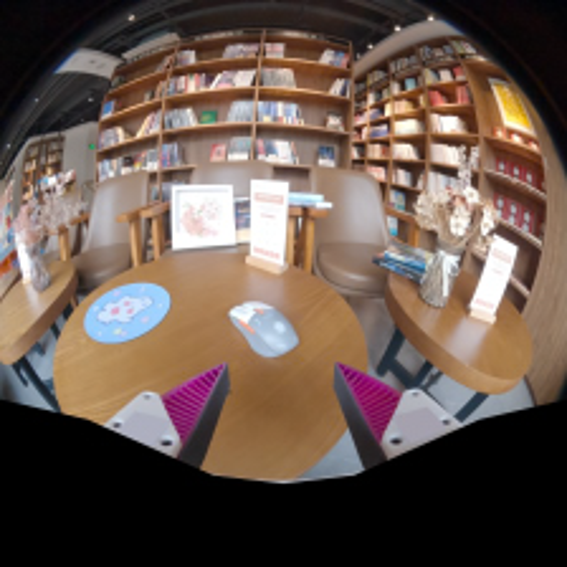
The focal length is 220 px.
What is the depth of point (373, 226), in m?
1.15
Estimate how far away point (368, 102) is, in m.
2.52
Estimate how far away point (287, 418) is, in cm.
21.8
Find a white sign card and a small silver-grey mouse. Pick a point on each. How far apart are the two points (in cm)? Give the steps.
White sign card: pixel (269, 198), depth ≈ 47.5 cm
Small silver-grey mouse: pixel (269, 332), depth ≈ 30.3 cm
Gap in the image plane ≈ 25.9 cm
Depth gap = 47.5 - 30.3 = 17.2 cm
Total distance = √(gap in the image plane² + depth gap²) = √(25.9² + 17.2²) = 31.1 cm
